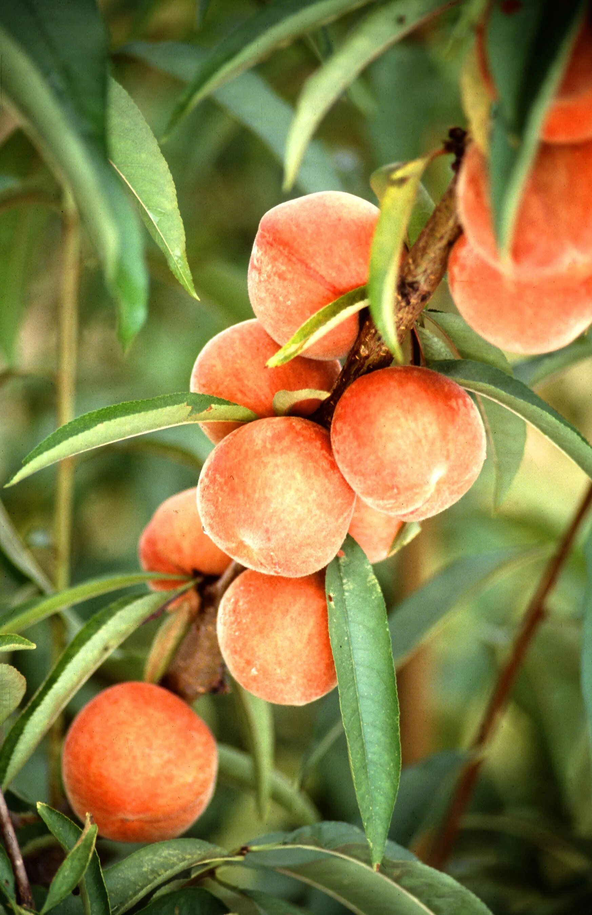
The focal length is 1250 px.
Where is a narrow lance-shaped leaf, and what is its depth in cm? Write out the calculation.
Location: (364, 690)
Endpoints: (348, 536), (380, 860)
Size in the image = √((380 - 348)² + (860 - 536)²) = 326 px
Physical size ≈ 13.4 cm
Depth = focal length × physical size / size in the image = 1250 × 13.4 / 326 = 51.4 cm
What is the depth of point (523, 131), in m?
0.384
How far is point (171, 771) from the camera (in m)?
0.579
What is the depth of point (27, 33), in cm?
41.0
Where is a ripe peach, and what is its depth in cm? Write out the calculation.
Location: (310, 263)
Endpoints: (287, 342), (334, 190)
Size in the image = √((334 - 287)² + (342 - 190)²) = 159 px
Physical size ≈ 6.5 cm
Depth = focal length × physical size / size in the image = 1250 × 6.5 / 159 = 51.1 cm
